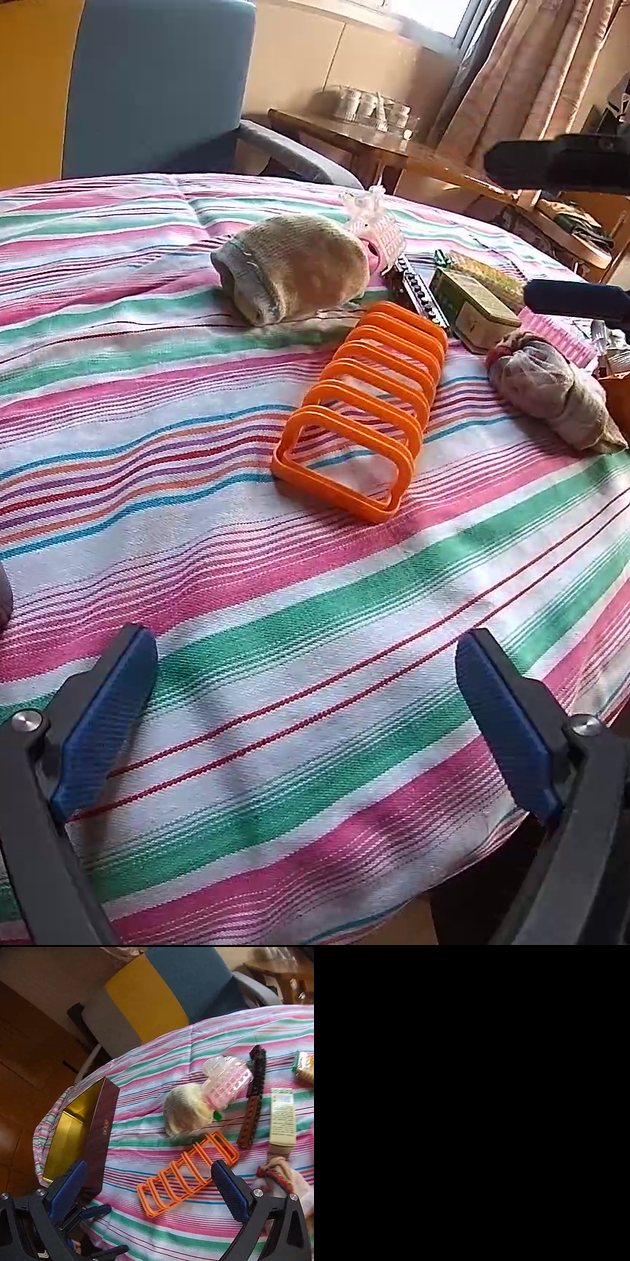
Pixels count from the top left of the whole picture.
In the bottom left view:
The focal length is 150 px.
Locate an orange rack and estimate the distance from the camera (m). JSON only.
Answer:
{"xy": [188, 1172], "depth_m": 0.171}

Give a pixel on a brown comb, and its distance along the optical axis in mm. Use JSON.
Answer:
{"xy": [253, 1101], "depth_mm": 152}

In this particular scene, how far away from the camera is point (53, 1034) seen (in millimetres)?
1215

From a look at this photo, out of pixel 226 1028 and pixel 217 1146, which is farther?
pixel 226 1028

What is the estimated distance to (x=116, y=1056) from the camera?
1198 millimetres

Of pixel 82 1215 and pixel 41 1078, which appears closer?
pixel 82 1215

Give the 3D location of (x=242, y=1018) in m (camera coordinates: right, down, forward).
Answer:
(0.198, -0.201, 0.262)

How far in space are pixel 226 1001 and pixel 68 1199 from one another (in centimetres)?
94.9

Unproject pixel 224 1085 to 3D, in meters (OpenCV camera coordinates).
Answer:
(0.077, -0.022, 0.158)

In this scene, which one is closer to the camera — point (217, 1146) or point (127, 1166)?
point (217, 1146)

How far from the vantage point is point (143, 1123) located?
0.267 m

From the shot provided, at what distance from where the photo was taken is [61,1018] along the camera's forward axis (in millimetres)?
1194

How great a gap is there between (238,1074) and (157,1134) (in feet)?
0.500

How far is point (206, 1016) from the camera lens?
726 millimetres

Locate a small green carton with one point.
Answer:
[282, 1116]

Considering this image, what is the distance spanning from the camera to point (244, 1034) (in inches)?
9.28

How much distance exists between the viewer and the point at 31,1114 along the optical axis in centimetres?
95.3

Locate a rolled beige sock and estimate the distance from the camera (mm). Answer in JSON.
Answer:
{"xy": [185, 1111], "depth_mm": 174}

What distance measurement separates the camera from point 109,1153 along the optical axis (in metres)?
0.275

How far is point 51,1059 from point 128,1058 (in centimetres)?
126.4

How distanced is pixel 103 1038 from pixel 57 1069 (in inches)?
23.76
